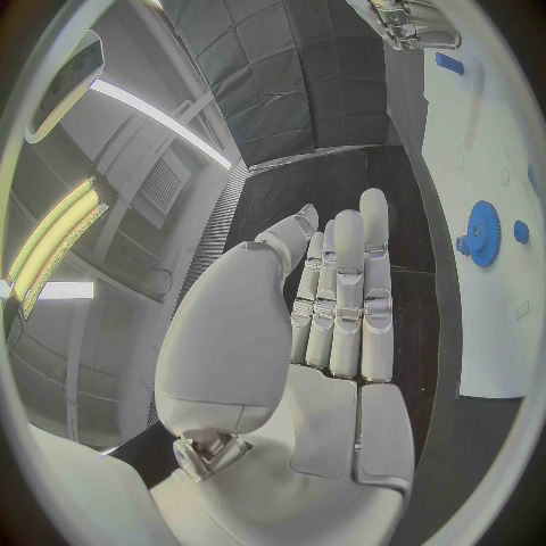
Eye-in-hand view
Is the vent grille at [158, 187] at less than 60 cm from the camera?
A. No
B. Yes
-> A.
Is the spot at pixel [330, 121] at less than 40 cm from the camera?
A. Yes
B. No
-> B.
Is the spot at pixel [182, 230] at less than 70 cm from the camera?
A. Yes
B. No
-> B.
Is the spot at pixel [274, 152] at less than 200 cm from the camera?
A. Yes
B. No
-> A.
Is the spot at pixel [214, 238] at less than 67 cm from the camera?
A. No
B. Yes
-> A.
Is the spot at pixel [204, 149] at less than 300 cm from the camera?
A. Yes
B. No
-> A.
